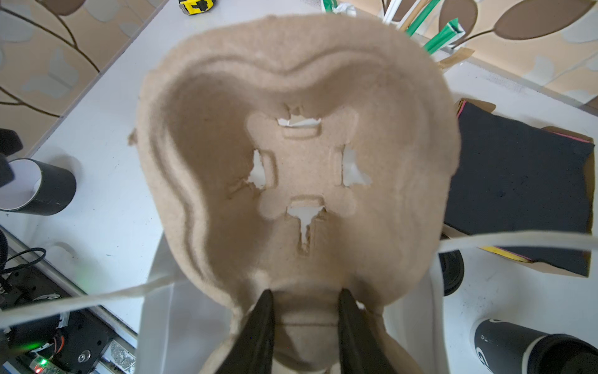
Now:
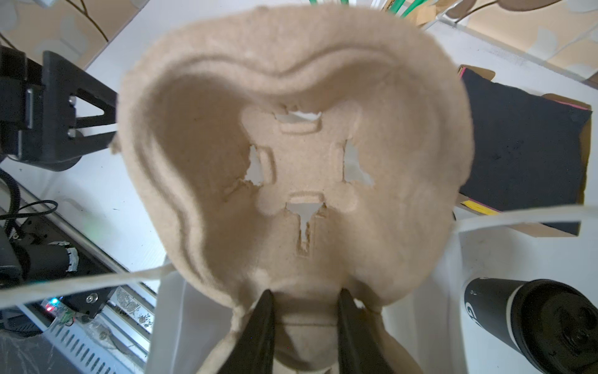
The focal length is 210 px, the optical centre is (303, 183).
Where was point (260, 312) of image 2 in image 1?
on the gripper
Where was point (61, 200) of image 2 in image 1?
[50, 246]
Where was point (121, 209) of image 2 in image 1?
[115, 255]
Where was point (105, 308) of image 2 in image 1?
[98, 365]
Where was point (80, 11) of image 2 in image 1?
[69, 45]
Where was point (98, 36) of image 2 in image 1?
[89, 69]
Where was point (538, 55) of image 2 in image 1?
[536, 81]
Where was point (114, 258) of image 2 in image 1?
[108, 309]
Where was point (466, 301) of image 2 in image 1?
[477, 346]
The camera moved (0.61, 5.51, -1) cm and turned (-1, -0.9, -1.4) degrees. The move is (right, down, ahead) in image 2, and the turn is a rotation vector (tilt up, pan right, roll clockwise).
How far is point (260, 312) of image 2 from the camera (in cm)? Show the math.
Same point in image 1: it moves with the camera, so can't triangulate
Depth: about 8.0 cm
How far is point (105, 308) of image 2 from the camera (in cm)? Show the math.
Same point in image 1: (98, 365)
Lens distortion: small, but non-square pixels can throw off triangulation
Depth: about 32.9 cm
